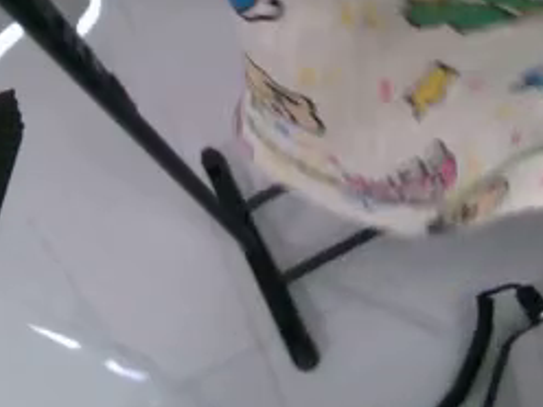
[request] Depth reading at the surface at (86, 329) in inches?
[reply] 46.5
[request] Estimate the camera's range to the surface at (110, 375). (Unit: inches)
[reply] 44.8
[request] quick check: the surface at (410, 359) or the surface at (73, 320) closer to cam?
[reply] surface at (410, 359)
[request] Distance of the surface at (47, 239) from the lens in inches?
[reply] 50.0
